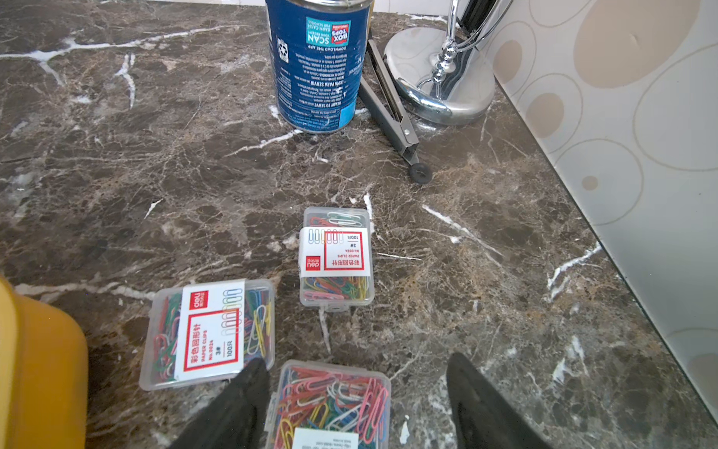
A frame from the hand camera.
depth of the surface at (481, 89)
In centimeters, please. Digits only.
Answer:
31
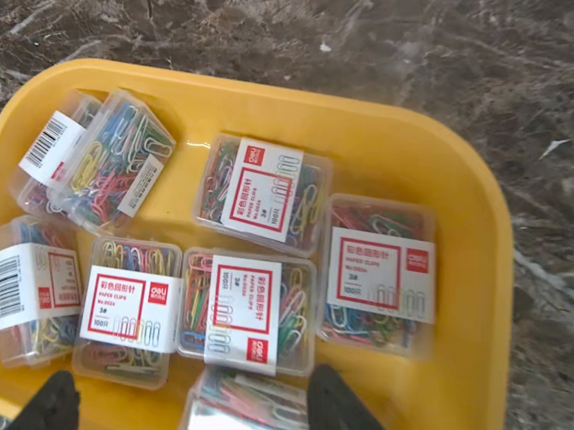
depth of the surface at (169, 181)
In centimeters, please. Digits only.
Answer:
24
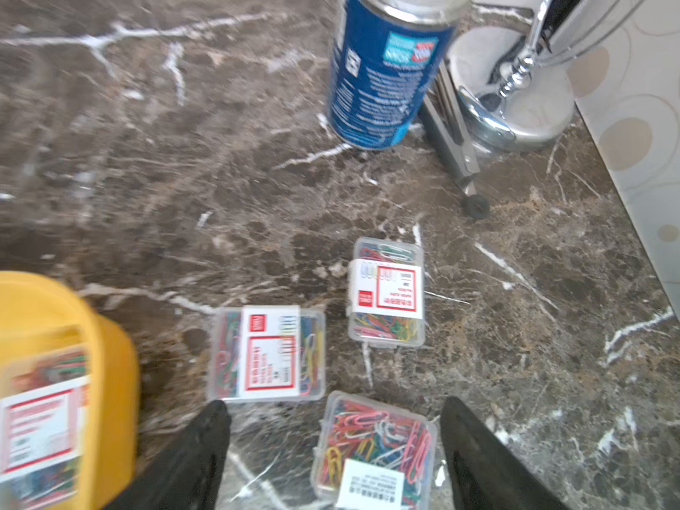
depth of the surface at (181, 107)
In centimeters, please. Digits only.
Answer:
25
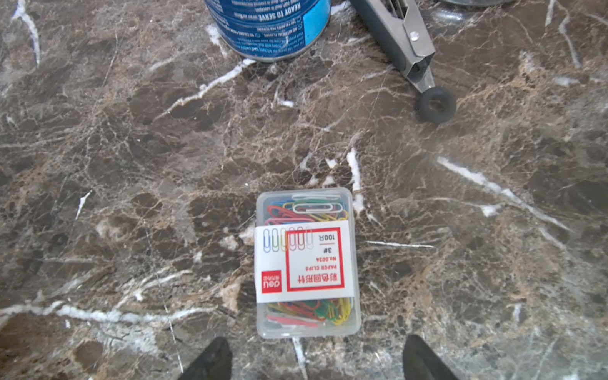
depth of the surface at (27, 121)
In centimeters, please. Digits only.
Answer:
19
